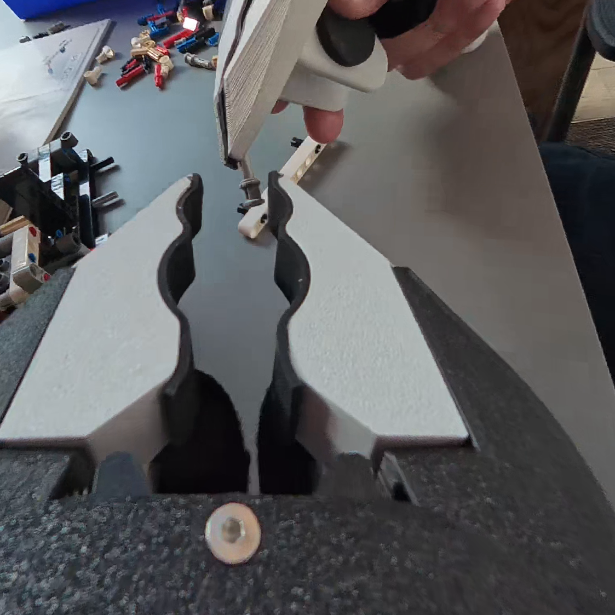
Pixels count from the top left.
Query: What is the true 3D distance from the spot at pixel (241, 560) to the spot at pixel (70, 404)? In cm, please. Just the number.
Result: 3.4
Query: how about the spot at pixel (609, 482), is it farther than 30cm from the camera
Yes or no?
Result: No
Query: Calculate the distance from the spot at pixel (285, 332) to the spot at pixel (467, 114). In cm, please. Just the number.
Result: 18.3
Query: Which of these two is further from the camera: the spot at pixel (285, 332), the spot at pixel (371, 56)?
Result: spot at pixel (371, 56)
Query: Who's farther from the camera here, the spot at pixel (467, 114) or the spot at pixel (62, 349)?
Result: spot at pixel (467, 114)
